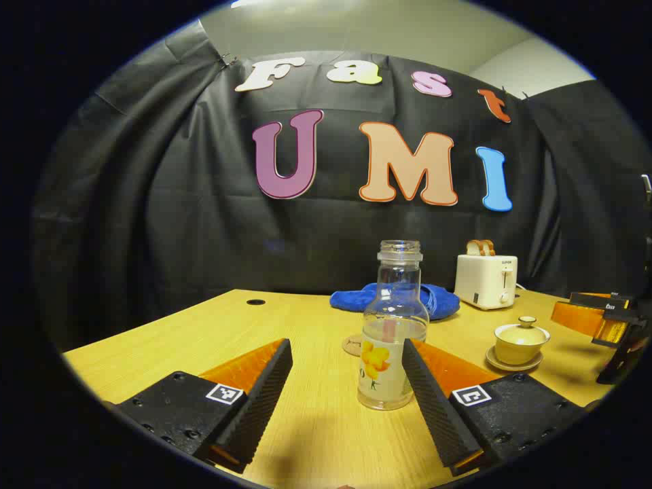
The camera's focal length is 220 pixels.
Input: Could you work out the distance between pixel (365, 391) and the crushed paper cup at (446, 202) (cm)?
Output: No crushed paper cup in view.
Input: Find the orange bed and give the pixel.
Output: Not found.
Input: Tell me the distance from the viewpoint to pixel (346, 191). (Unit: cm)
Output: 61.5 cm.
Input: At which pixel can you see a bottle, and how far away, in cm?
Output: (393, 333), 14.5 cm
